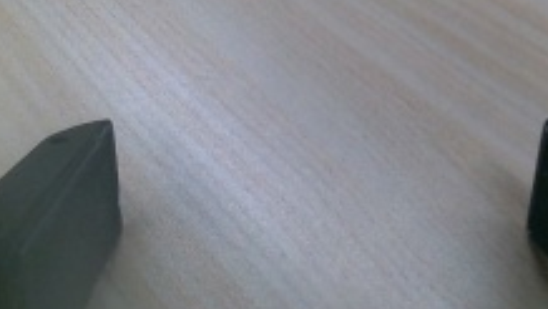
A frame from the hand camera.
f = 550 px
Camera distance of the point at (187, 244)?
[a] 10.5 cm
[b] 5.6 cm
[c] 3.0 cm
a
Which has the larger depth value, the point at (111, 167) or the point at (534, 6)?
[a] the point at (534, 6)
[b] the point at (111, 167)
a
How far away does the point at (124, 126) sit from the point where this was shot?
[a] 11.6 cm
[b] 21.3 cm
a
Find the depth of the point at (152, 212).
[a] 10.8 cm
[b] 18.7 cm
a
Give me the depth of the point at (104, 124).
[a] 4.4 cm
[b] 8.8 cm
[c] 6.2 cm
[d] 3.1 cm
b
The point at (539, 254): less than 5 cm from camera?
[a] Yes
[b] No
b
